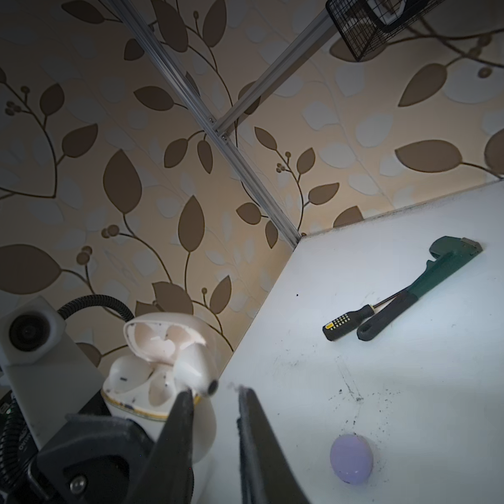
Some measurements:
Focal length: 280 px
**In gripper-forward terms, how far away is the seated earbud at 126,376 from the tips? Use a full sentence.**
Along the gripper's pointing direction, the seated earbud at 126,376 lies ahead of the fingertips by 2.3 centimetres.

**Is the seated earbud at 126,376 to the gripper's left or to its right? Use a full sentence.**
Measured against the claw, the seated earbud at 126,376 lies left.

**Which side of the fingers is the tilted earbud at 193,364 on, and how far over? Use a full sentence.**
To line the gripper up with the tilted earbud at 193,364, it needs to move 0.7 centimetres to the left.

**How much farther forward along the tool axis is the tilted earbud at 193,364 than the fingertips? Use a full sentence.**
The forward distance from the fingertips along the approach axis to the tilted earbud at 193,364 is 1.5 centimetres.

